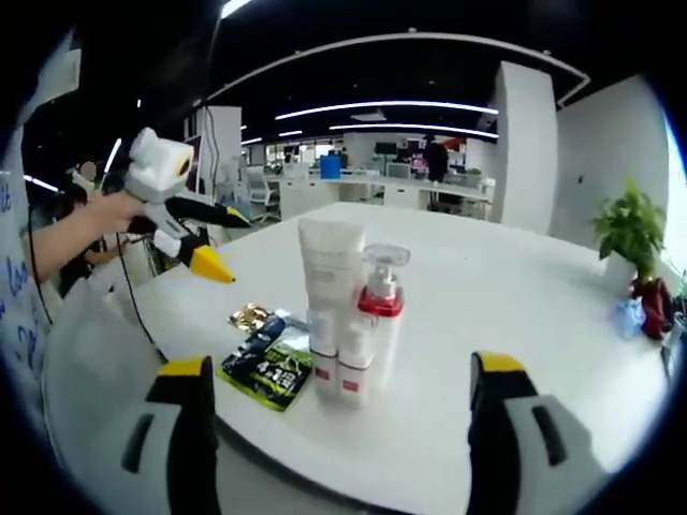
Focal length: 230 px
Depth to the pump bottle at (379, 322), please.
Options: 0.174 m | 0.021 m | 0.087 m | 0.043 m
0.174 m
Where along the depth axis is the broad white worktop at (515, 291), counting from the camera?
Options: 0.391 m | 0.222 m | 0.687 m | 1.209 m
0.391 m
I need to know: is the point at (351, 101) nearer the camera than the tall white tube at (327, 262) is?
Options: Yes | No
No
How far off is the small gold sachet at (248, 315) from whoever took this picture?
Options: 0.351 m | 0.208 m
0.351 m
